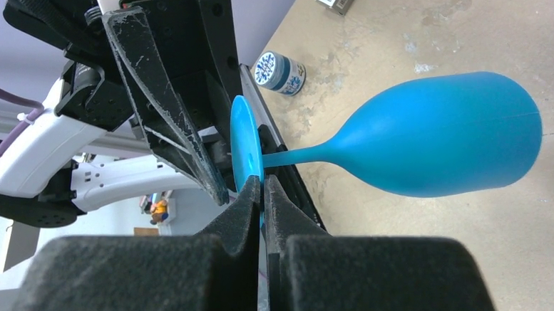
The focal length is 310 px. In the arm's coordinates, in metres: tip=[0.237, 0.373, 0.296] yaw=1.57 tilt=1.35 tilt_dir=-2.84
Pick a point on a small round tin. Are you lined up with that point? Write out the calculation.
Small round tin: at (279, 73)
Going straight down, the gripper lands at: (482, 213)
Gap right in the image ≈ -0.235 m
Gap up in the image ≈ 0.249 m
Image right, in the arm's axes = (cos(yaw), sin(yaw)) = (cos(1.57), sin(1.57)) = (0.001, 1.000)
Image up, in the arm's axes = (-sin(yaw), cos(yaw)) = (-1.000, 0.001)
Move = gap right * image right + gap up * image up = -0.235 * (0.001, 1.000) + 0.249 * (-1.000, 0.001) = (-0.249, -0.235) m
New position = tip + move = (0.237, 0.373) + (-0.249, -0.235) = (-0.012, 0.138) m
Distance to move = sqrt((-0.249)^2 + (-0.235)^2) = 0.342 m
Lined up (within 0.02 m)? 0.342 >= 0.02, so no
